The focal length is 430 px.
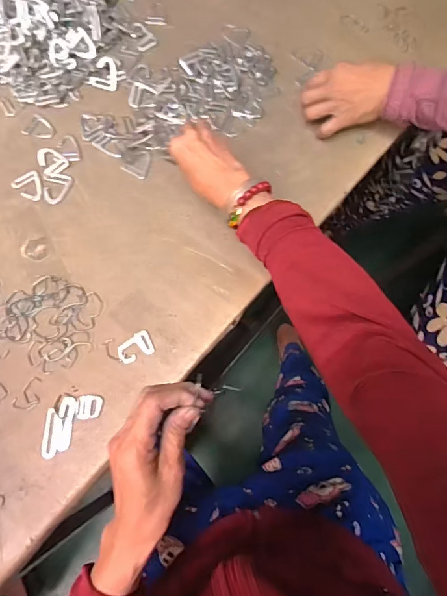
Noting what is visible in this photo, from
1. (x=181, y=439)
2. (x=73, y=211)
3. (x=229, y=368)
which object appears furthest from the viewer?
(x=229, y=368)

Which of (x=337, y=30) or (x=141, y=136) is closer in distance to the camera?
(x=141, y=136)

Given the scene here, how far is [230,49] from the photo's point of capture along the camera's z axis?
0.63m

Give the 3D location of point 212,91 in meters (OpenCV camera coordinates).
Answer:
(-0.016, -0.298, 0.612)

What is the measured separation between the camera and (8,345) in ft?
1.72

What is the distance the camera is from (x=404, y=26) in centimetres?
64.2

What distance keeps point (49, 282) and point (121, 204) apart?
0.457ft

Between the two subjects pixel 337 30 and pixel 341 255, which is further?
pixel 337 30

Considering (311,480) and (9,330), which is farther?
(311,480)

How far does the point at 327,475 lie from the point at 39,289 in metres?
0.46

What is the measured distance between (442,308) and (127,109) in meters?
0.57

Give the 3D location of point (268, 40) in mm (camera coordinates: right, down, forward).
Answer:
(68, -387, 639)

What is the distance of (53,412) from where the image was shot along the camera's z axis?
50.0 cm

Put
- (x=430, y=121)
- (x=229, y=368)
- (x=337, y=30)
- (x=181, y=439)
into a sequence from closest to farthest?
(x=181, y=439) < (x=430, y=121) < (x=337, y=30) < (x=229, y=368)

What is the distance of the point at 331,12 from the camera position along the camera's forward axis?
65.6cm

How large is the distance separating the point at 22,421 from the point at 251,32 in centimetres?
63.3

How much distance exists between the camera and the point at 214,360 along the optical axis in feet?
4.03

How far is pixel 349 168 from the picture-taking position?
56.5 cm

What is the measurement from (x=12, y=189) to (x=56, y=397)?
0.951 ft

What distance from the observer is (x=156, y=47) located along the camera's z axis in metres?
0.64

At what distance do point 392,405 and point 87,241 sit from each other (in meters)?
0.43

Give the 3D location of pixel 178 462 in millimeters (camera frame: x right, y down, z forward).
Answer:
(-34, 125, 324)

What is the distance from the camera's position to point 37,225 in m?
0.56
